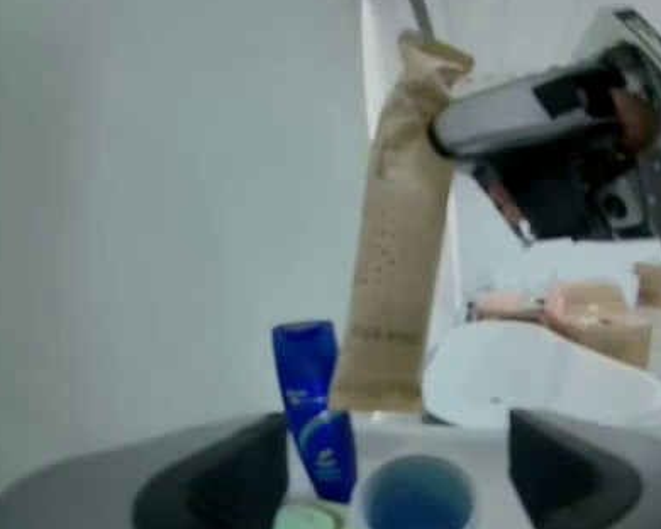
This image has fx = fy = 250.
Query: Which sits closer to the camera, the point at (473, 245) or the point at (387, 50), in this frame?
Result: The point at (387, 50) is the nearer one.
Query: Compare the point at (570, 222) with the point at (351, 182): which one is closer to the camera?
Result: Going with the point at (570, 222).
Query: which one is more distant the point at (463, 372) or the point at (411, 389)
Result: Farther: the point at (463, 372)
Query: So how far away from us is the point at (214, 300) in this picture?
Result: Looks like 376 mm.
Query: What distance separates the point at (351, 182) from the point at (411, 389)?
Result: Around 790 mm.
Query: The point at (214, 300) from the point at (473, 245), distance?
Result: 3861 mm or so.
